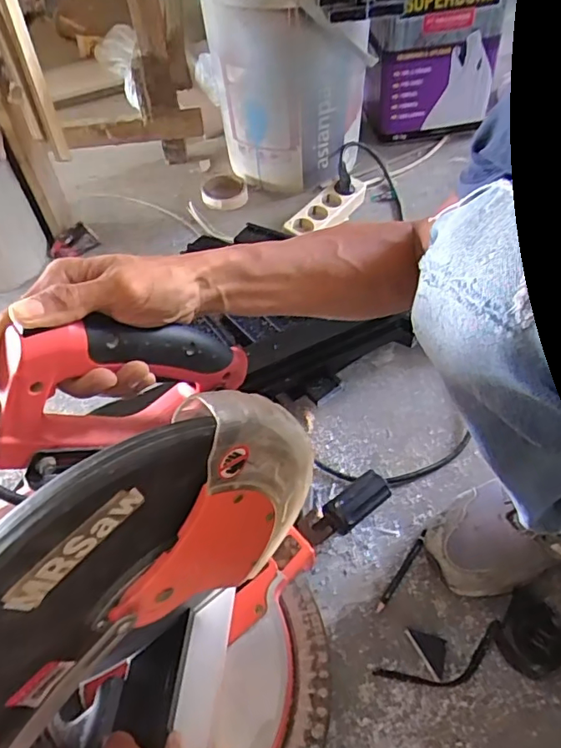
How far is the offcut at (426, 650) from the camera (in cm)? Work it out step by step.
Edge pixels: (408, 627), (442, 680)
True size parallel to the image plane: about 6.3 cm
Size in the image = sqrt((442 - 408)^2 + (680 - 627)^2) = 63 px
Focal length: about 530 px
Distance = focal length * true size / size in the image = 530 * 6.3 / 63 = 53.0 cm
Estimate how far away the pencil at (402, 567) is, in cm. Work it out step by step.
Edge pixels: (425, 533), (376, 611)
True size parallel to the image plane: about 10.3 cm
Size in the image = sqrt((425 - 376)^2 + (611 - 533)^2) = 92 px
Distance = focal length * true size / size in the image = 530 * 10.3 / 92 = 59.3 cm
